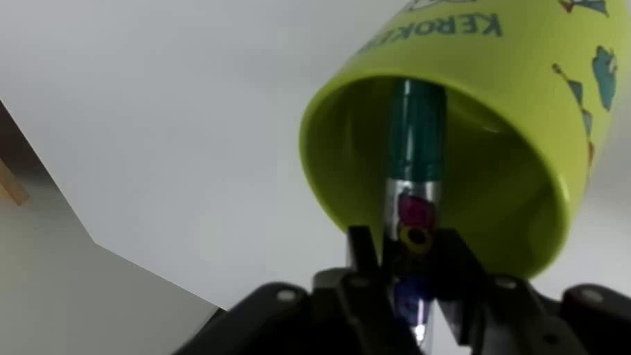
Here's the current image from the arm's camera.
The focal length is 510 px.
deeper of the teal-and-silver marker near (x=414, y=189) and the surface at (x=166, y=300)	surface at (x=166, y=300)
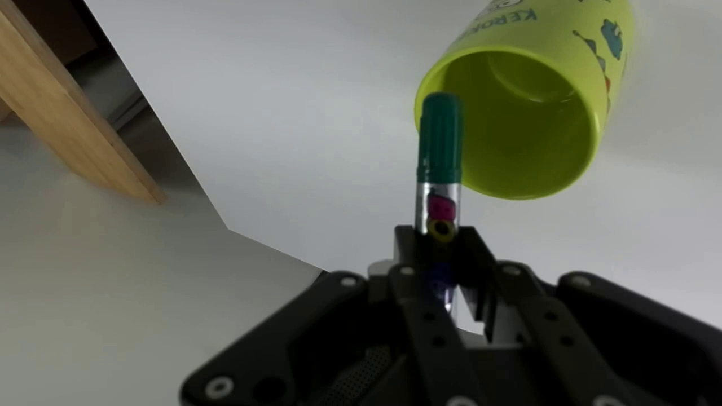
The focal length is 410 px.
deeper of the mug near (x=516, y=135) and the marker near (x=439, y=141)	mug
